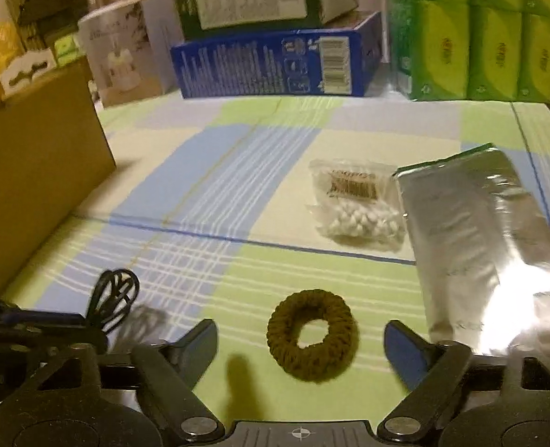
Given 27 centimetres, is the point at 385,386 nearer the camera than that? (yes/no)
yes
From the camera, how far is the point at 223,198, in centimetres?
approximately 28.6 centimetres
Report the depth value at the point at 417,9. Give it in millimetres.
approximately 319 millimetres
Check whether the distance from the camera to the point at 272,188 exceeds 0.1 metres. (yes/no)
yes
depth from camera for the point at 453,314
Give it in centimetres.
approximately 14.6 centimetres
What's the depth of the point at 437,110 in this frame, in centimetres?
approximately 36.2 centimetres
